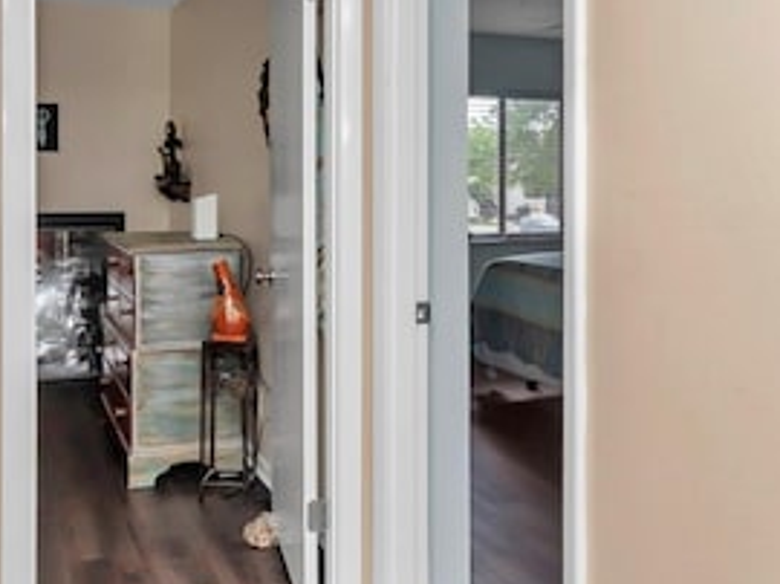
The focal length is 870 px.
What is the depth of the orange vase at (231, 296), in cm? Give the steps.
Edges: (225, 259), (223, 342)
Physical size ≈ 32.7 cm
Size in pixels = √((225 - 223)² + (342 - 259)²) = 83 px
Depth = focal length · physical size / size in pixels = 870 · 32.7 / 83 = 342.8 cm
